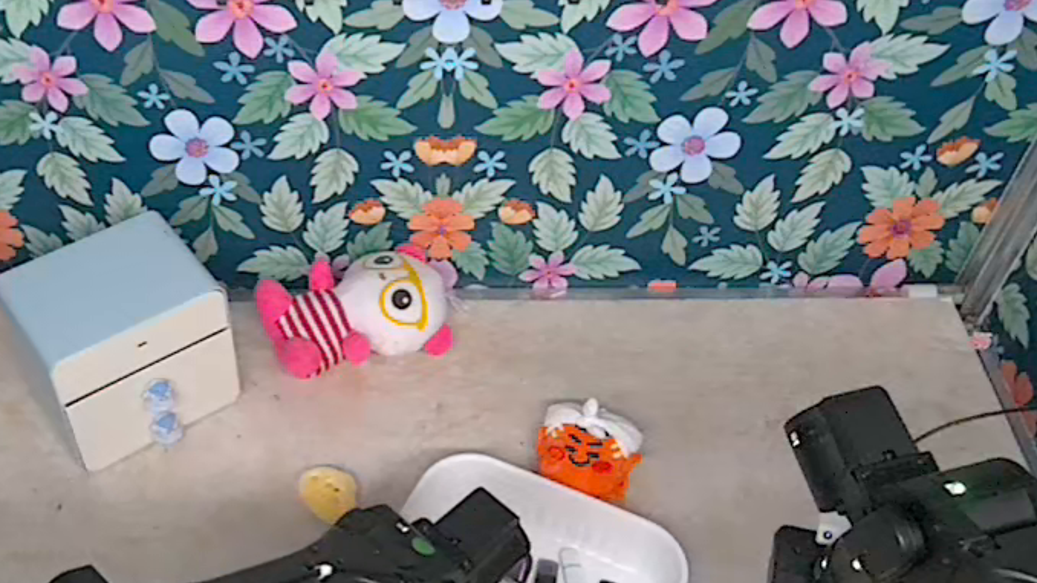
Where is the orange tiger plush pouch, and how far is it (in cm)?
(592, 447), 103.4 cm
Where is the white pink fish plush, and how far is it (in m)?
(354, 309), 1.126 m
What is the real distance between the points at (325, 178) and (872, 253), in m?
0.608
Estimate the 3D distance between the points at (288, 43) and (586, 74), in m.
0.284
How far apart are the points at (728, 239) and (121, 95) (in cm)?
65.3
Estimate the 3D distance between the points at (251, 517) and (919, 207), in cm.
76.9
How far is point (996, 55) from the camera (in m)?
1.043
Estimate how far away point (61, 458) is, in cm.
108.8
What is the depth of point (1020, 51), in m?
1.037
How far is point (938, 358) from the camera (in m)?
1.188
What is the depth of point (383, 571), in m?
0.644
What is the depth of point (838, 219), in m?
1.190
